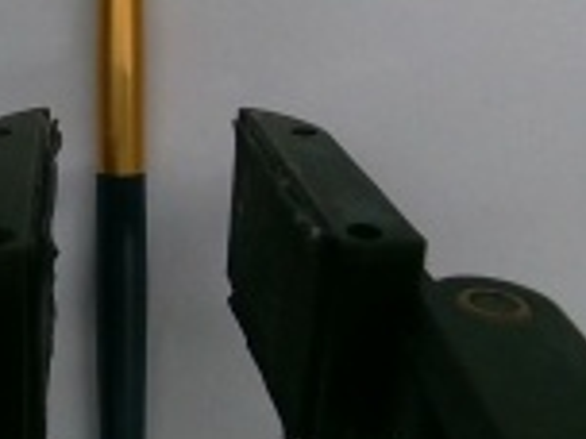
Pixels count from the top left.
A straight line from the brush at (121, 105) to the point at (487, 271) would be 6.6cm long.
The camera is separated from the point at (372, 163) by 14.0cm.
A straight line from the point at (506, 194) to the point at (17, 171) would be 8.6cm long.
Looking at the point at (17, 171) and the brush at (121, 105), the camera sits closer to the point at (17, 171).
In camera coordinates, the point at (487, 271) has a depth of 14.8cm.
